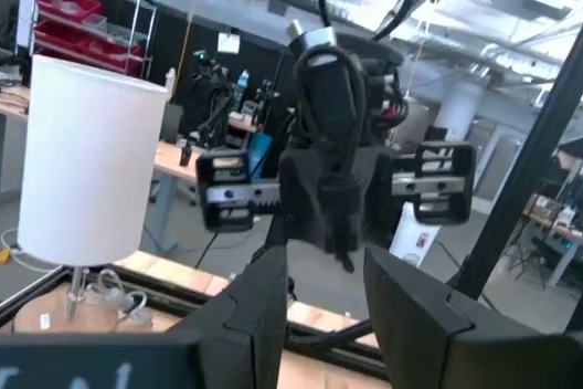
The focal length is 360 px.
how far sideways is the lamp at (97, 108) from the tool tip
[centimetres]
left by 24cm
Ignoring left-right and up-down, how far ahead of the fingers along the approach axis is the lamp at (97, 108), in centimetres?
33cm
